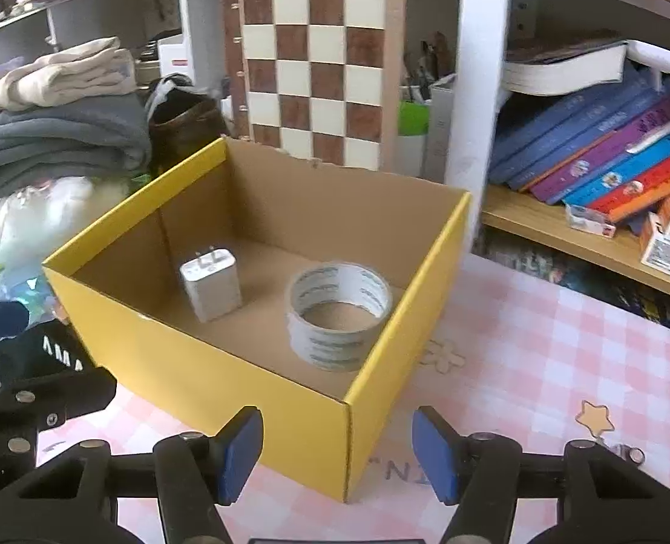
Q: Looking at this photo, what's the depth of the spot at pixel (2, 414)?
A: Approximately 4.1in.
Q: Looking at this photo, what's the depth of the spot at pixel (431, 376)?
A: Approximately 13.7in.
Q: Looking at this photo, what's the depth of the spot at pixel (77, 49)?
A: Approximately 14.1in.
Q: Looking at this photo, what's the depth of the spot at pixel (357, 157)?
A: Approximately 14.4in.
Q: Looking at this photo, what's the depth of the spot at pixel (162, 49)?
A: Approximately 26.3in.
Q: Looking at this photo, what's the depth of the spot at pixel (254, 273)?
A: Approximately 17.3in.
